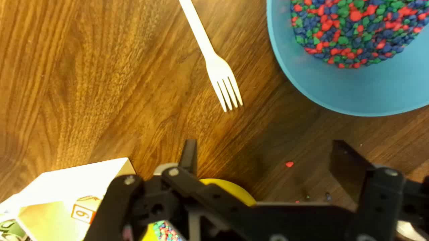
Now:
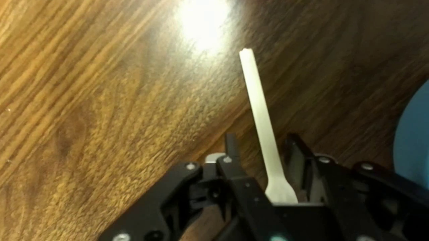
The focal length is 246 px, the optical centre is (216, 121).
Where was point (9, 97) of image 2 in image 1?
[26, 32]
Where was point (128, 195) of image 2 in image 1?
[121, 86]
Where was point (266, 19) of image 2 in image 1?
out of view
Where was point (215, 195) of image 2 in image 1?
on the gripper
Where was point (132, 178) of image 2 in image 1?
[119, 74]
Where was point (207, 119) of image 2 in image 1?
[155, 21]
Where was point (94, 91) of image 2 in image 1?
[76, 16]
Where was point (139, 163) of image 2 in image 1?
[120, 62]
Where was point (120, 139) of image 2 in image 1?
[104, 47]
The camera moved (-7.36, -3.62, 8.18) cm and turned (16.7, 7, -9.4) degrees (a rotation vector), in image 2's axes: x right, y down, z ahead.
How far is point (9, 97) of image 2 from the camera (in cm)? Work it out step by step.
Same point in image 1: (26, 32)
Lens distortion: small
Without the rotation = (26, 32) rotated by (-16.7, -7, 9.4) degrees = (4, 70)
Disparity in y = 70 − 97 = -27 px
Pixels from centre = 70 − 121 = -51 px
Depth = (focal length × move down − pixels from centre × move ahead) / disparity = (246 × (-3.62) − (-51) × 8.18) / (-27) = (-890.52 − (-417.18)) / (-27) = -473.34 / (-27) = 17.5 cm
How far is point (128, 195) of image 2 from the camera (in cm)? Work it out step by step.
Same point in image 1: (121, 86)
Lens distortion: small
Without the rotation = (121, 86) rotated by (-16.7, -7, 9.4) degrees = (87, 140)
Disparity in y = 140 − 195 = -55 px
Pixels from centre = 140 − 121 = 19 px
Depth = (focal length × move down − pixels from centre × move ahead) / disparity = (246 × (-3.62) − 19 × 8.18) / (-55) = (-890.52 − 155.42) / (-55) = -1045.94 / (-55) = 19.0 cm
